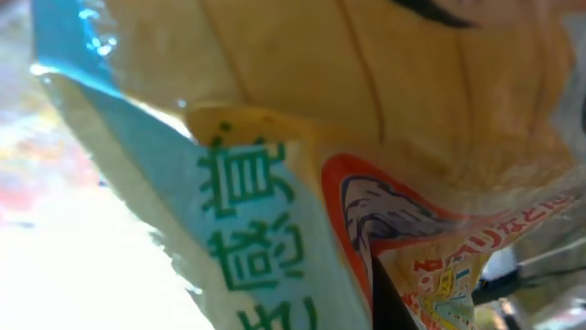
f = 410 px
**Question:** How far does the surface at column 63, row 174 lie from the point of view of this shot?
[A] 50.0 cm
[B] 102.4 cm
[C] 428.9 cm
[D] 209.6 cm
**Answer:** B

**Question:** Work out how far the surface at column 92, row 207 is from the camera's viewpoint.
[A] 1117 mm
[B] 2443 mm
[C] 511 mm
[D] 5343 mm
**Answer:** A

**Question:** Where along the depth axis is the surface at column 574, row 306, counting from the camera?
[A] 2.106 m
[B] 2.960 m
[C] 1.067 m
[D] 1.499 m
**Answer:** D

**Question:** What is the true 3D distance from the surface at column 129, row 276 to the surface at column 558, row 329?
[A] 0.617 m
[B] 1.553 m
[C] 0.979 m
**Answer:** B

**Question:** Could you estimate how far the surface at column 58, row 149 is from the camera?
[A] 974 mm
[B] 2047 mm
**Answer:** A

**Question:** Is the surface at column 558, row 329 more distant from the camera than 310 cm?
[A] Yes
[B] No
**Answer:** B

